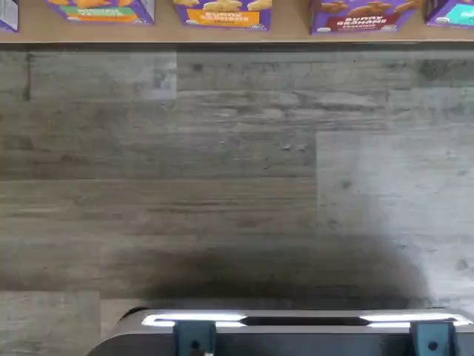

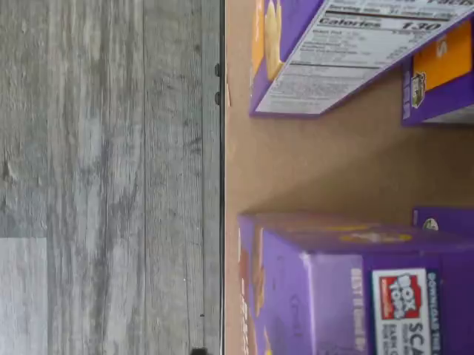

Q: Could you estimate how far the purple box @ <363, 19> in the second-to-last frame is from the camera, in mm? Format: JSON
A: {"estimate_mm": 650}
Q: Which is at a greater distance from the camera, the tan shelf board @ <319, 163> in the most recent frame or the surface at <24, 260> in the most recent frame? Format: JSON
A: {"estimate": "surface at <24, 260> in the most recent frame"}
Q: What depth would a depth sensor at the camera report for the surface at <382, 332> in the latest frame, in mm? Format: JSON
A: {"estimate_mm": 102}
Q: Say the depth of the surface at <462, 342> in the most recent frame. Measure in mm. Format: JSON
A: {"estimate_mm": 104}
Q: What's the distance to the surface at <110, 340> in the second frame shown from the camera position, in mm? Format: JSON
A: {"estimate_mm": 360}
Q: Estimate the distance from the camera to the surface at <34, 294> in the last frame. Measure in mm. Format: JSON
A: {"estimate_mm": 355}
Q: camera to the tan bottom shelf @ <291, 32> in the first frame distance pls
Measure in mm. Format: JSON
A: {"estimate_mm": 725}
